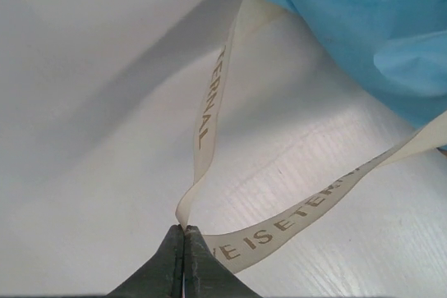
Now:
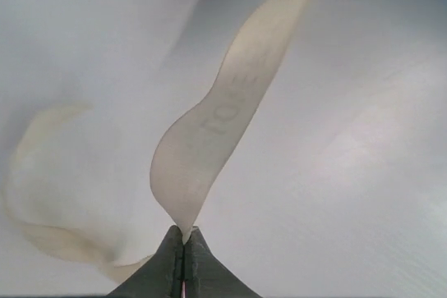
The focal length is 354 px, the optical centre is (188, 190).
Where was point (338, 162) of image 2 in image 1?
[256, 202]
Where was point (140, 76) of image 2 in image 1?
[86, 73]
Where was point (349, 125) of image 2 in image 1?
[272, 170]
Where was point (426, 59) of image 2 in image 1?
[341, 128]
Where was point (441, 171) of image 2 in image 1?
[337, 227]
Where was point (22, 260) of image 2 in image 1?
out of view
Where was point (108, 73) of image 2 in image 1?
[53, 60]
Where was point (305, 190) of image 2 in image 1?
[223, 223]
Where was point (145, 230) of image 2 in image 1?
[51, 237]
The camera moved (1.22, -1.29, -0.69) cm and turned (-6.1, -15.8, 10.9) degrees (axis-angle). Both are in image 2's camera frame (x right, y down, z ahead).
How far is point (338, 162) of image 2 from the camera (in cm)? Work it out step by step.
Match in image 1: (256, 202)
Lens distortion: small
With the camera's turn undone = (256, 202) rotated by (6.1, 15.8, -10.9) degrees = (363, 139)
Disparity in x = 363 - 338 = 25 px
Pixels from centre = 363 - 188 = 175 px
Depth = (focal length · move right - pixels from centre · move ahead) / disparity = (354 · 1.22 - 175 · (-0.69)) / 25 = (431.88 - (-120.75)) / 25 = 552.63 / 25 = 22.1 cm
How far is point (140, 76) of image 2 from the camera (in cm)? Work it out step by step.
Match in image 1: (86, 73)
Lens distortion: small
With the camera's turn undone = (86, 73) rotated by (6.1, 15.8, -10.9) degrees = (161, 49)
Disparity in y = 49 - 76 = -27 px
Pixels from centre = 49 - 190 = -141 px
Depth = (focal length · move down - pixels from centre · move ahead) / disparity = (354 · (-1.29) - (-141) · (-0.69)) / (-27) = (-456.66 - 97.29) / (-27) = -553.95 / (-27) = 20.5 cm
